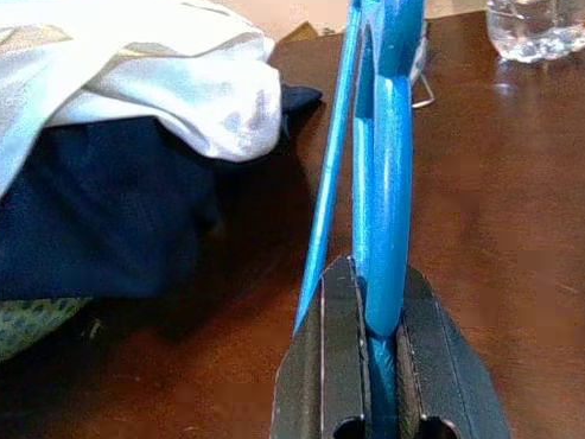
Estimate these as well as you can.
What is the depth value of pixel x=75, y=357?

0.292 metres

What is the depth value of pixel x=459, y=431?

0.062 metres

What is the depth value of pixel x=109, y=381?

0.269 metres

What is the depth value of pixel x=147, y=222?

0.240 metres

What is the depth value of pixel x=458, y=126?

0.341 metres

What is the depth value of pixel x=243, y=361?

0.249 metres

